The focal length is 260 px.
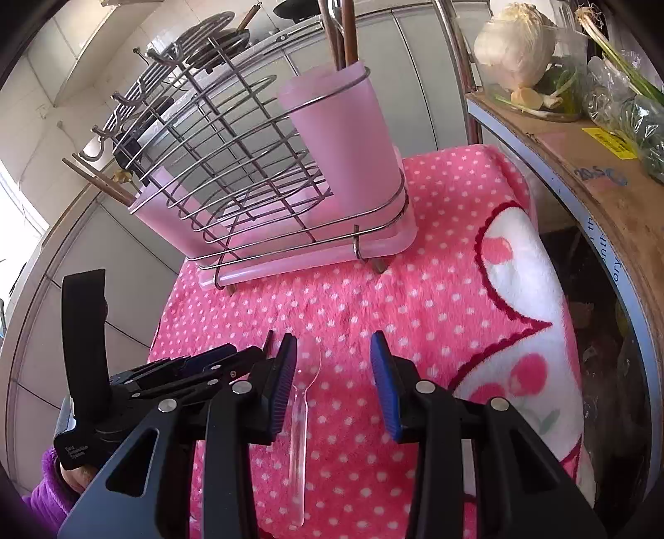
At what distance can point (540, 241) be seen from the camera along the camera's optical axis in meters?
0.17

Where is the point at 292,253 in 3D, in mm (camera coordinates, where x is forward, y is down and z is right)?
(243, -19, -39)

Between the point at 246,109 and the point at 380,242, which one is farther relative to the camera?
the point at 246,109

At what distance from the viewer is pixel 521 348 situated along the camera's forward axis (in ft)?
0.45

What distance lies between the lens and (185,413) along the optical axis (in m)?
0.06

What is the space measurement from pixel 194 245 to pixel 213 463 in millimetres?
265

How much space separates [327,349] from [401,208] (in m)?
0.13

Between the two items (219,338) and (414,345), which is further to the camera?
(219,338)

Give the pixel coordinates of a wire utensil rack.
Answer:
[248,165]

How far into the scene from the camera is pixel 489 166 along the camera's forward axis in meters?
0.23

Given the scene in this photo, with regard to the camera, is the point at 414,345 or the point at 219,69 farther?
the point at 219,69

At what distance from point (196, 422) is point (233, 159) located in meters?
1.10

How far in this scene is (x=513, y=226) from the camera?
0.608 feet

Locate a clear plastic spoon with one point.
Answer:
(299, 414)

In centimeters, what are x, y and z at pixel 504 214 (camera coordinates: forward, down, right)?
(19.5, -5.5, 15.9)

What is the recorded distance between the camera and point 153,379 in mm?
139

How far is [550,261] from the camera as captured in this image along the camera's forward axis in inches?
5.98

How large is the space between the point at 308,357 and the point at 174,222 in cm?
19.5

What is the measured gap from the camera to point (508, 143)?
28.0cm
